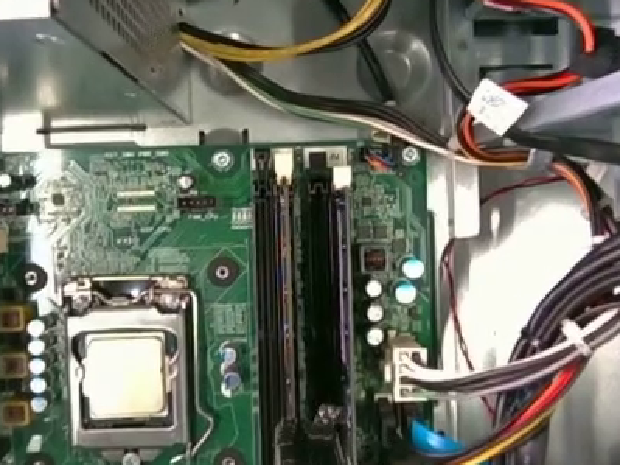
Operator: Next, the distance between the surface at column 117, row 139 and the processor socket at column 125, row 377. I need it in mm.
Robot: 93 mm
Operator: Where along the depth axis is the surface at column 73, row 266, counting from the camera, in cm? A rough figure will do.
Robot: 24 cm
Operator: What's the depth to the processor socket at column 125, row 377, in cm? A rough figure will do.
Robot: 24 cm
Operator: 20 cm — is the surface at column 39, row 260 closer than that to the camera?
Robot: Nope
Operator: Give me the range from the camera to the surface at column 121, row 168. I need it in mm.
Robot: 237 mm
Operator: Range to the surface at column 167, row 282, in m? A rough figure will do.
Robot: 0.24 m
